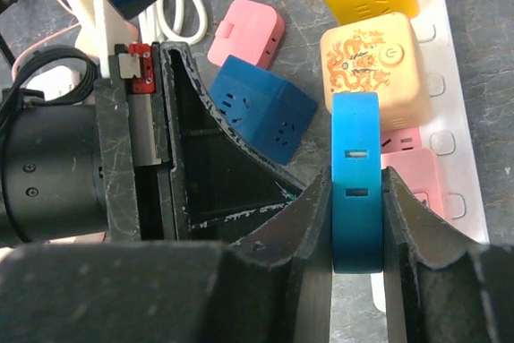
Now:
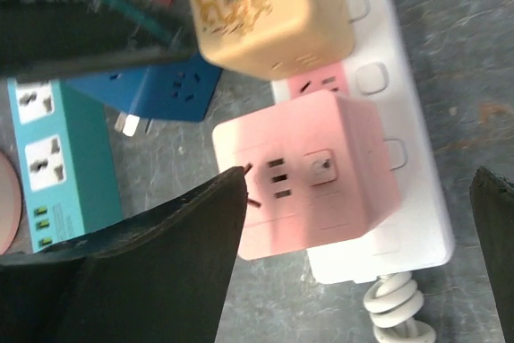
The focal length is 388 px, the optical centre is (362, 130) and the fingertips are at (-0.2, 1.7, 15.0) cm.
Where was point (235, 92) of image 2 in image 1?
[319, 143]
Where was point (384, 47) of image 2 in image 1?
[454, 118]
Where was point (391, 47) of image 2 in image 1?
[459, 118]
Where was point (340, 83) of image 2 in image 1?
[416, 144]
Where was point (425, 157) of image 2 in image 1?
[480, 210]
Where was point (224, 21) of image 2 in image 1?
[349, 87]
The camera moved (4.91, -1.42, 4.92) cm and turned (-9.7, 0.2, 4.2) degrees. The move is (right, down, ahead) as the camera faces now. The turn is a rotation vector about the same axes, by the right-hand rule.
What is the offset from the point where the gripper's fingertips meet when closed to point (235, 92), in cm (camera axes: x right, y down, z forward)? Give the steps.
In image 1: (319, 143)
Lens distortion: small
Without the rotation = (319, 143) rotated by (9.7, -0.2, -4.2) degrees = (316, 80)
Disparity in x = 316 - 235 = 81 px
Pixels from centre = 316 - 362 = -46 px
Depth = (focal length * move right - pixels from centre * move ahead) / disparity = (388 * 4.91 - (-46) * 4.92) / 81 = (1905.08 - (-226.32)) / 81 = 2131.4 / 81 = 26.3 cm
Right of the camera = (x - centre x) * depth / focal length = (235 - 362) * 26.3 / 388 = -8.6 cm
Down from the camera = (y - centre y) * depth / focal length = (92 - 130) * 26.3 / 388 = -2.6 cm
Offset = (right, down, depth) - fingertips = (-8.6, -2.6, 26.3) - (-0.2, 1.7, 15.0) = (-8.4, -4.3, 11.3) cm
Is that point where the fingertips would close? no
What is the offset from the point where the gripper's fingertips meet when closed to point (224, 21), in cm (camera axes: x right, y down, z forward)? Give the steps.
In image 1: (349, 87)
Lens distortion: small
Without the rotation = (349, 87) rotated by (9.7, -0.2, -4.2) degrees = (341, 20)
Disparity in x = 341 - 224 = 117 px
Pixels from centre = 341 - 362 = -21 px
Depth = (focal length * move right - pixels from centre * move ahead) / disparity = (388 * 4.91 - (-21) * 4.92) / 117 = (1905.08 - (-103.32)) / 117 = 2008.4 / 117 = 17.2 cm
Right of the camera = (x - centre x) * depth / focal length = (224 - 362) * 17.2 / 388 = -6.1 cm
Down from the camera = (y - centre y) * depth / focal length = (21 - 130) * 17.2 / 388 = -4.8 cm
Offset = (right, down, depth) - fingertips = (-6.1, -4.8, 17.2) - (-0.2, 1.7, 15.0) = (-5.9, -6.5, 2.2) cm
Is that point where the fingertips would close? no
